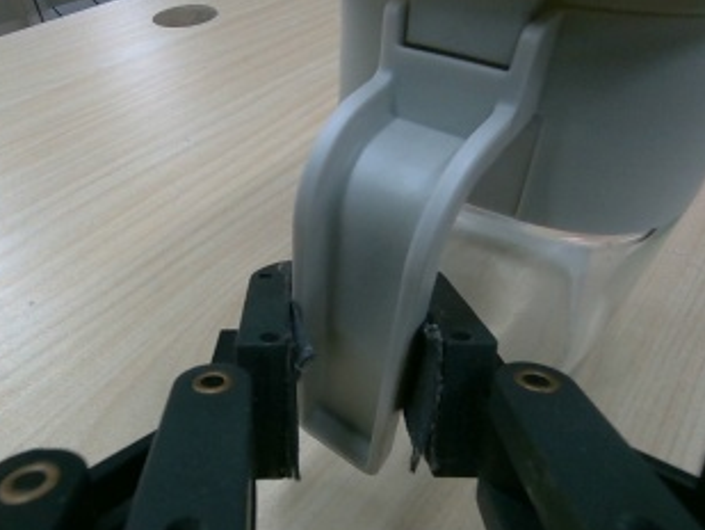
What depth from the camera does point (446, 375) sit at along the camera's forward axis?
0.076 meters

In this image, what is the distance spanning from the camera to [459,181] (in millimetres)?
65

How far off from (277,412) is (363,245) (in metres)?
0.029

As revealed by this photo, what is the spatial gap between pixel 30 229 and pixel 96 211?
0.026 metres

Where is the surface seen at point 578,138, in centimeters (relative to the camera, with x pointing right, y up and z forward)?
(3.1, 1.8, 7.2)

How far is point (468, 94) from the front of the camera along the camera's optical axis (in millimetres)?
69

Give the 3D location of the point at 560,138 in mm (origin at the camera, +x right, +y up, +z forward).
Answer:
(29, 18, 73)

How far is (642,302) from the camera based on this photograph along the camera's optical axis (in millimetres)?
170

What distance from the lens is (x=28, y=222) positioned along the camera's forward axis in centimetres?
18.9

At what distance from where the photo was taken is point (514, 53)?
0.065 metres

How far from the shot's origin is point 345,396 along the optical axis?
0.088 meters

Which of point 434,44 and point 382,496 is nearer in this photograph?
point 434,44

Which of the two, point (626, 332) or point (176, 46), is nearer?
point (626, 332)

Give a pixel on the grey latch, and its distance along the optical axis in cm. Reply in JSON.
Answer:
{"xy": [368, 300], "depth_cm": 7.8}

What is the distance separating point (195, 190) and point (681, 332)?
0.182 m

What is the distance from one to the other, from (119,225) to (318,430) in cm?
13.8

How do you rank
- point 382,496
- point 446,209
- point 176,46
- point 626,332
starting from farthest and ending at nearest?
point 176,46, point 626,332, point 382,496, point 446,209

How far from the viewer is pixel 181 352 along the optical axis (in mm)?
148
